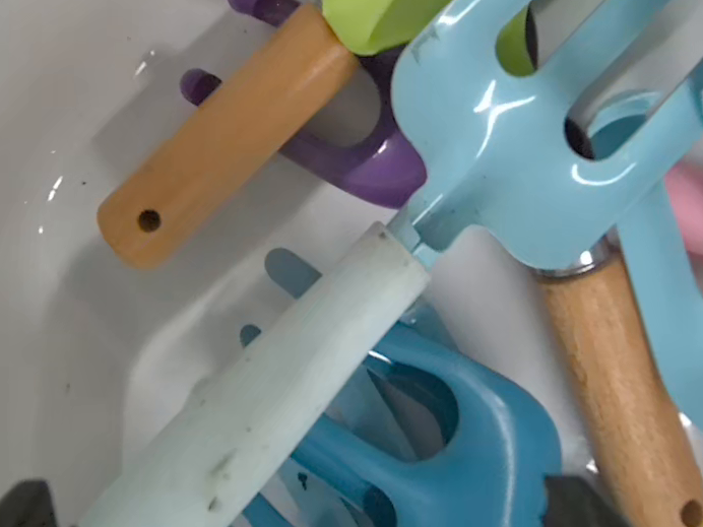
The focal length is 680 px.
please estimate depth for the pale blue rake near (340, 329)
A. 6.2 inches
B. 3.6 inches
A
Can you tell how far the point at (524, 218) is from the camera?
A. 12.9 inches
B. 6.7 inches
B
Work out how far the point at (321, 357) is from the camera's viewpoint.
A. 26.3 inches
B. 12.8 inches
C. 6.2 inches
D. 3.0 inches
C
